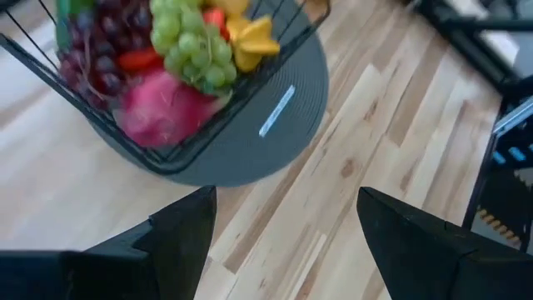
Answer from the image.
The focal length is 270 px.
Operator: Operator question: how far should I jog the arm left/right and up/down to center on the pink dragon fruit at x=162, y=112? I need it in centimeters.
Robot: 11.7 left, 0.0 up
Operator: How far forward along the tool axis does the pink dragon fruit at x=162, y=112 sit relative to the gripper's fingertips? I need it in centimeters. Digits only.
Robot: 17.0
